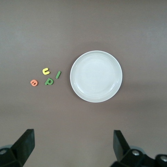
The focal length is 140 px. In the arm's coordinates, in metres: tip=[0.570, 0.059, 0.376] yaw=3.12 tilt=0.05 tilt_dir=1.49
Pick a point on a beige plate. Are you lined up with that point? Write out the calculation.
Beige plate: at (96, 76)
Where the gripper would land: (80, 83)
Gap right in the picture ≈ 0.061 m
Gap up in the picture ≈ 0.025 m
Picture right, in the arm's axes = (cos(yaw), sin(yaw)) = (cos(3.12), sin(3.12)) = (-1.000, 0.022)
Picture up, in the arm's axes = (-sin(yaw), cos(yaw)) = (-0.022, -1.000)
Move = gap right × picture right + gap up × picture up = 0.061 × (-1.000, 0.022) + 0.025 × (-0.022, -1.000) = (-0.062, -0.024) m
New position = tip + move = (0.570, 0.059) + (-0.062, -0.024) = (0.508, 0.035) m
Length of the move = √((-0.062)² + (-0.024)²) = 0.066 m
Lined up (within 0.02 m)? 0.066 ≥ 0.02, so no
